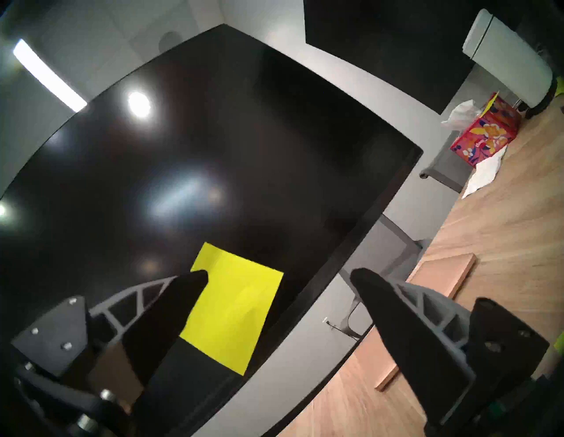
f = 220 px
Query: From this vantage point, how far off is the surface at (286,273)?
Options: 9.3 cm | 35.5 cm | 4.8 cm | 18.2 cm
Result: 18.2 cm
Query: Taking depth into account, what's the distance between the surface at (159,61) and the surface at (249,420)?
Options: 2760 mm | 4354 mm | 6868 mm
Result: 2760 mm
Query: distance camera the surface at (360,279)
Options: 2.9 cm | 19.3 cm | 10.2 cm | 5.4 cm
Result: 10.2 cm
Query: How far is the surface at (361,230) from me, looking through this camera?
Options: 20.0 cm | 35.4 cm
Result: 20.0 cm
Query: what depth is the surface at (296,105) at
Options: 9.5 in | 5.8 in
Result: 9.5 in
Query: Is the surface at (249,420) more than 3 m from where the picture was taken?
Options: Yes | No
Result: No
